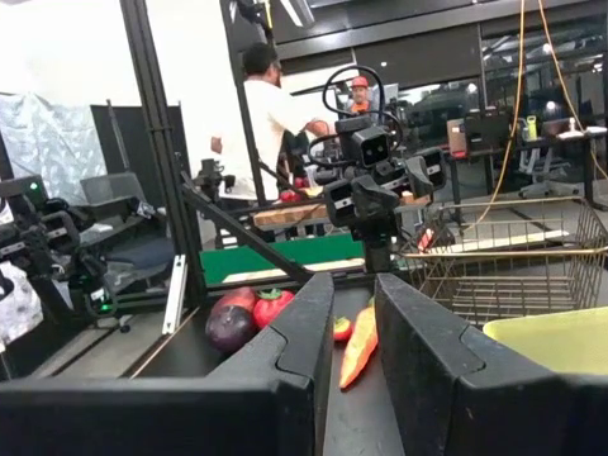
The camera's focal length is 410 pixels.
### Looking at this photo, would you say the point at 517,280 is nearer to the camera than the point at 459,331? Answer yes or no.
no

### Using depth, how far is the point at 85,50 from the point at 459,331, in cm? Roughly is fine.
406 cm

### For this image, is the point at 136,119 less than 200 cm away from the camera? Answer yes or no.
no

### From the camera, how far is the point at 19,81, in cm? Roughly is fine.
296 cm

